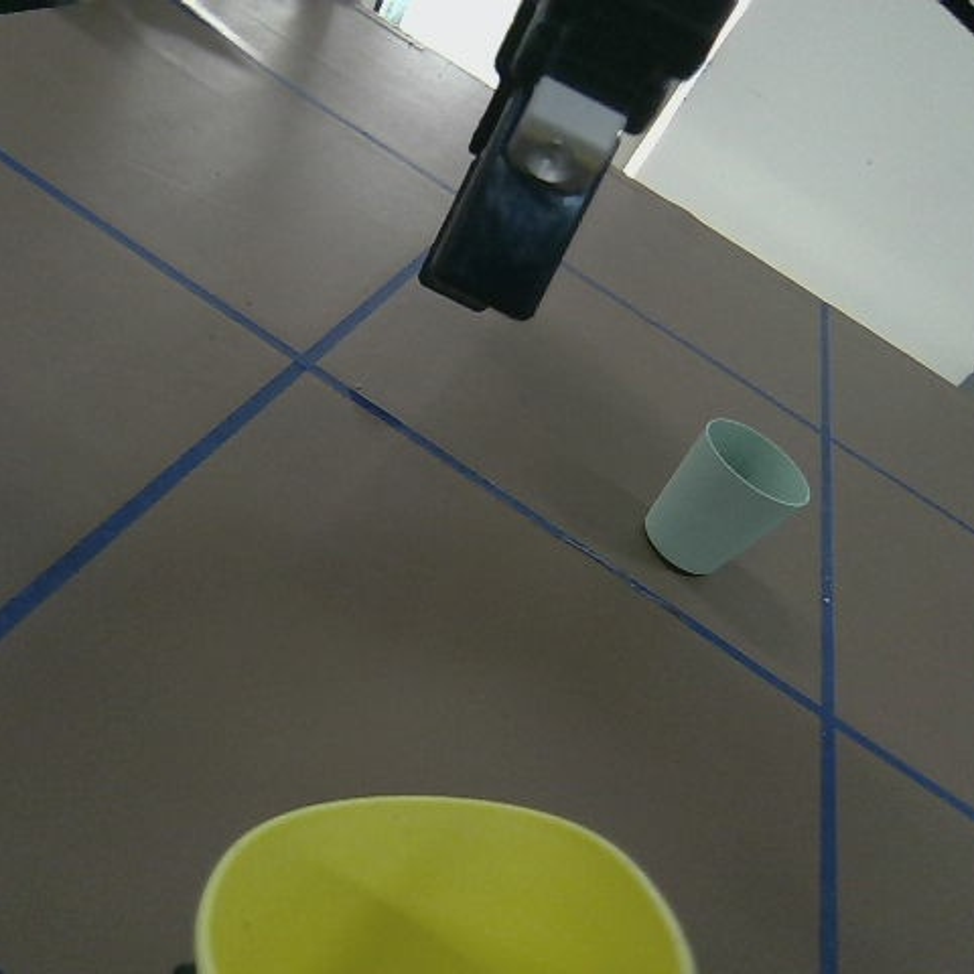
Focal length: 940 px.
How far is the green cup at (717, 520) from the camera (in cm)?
62.5
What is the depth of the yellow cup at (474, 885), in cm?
17.5
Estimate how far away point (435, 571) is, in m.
0.529
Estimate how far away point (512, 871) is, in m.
0.189
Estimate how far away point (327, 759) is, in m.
0.412
